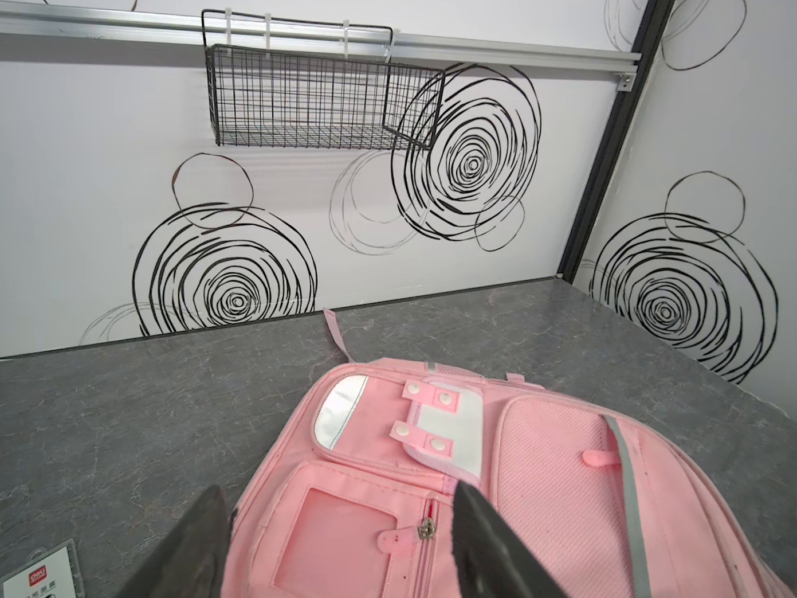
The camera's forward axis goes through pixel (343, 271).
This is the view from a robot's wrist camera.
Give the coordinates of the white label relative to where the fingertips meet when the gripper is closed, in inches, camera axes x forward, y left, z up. (8.9, 10.0, -7.6)
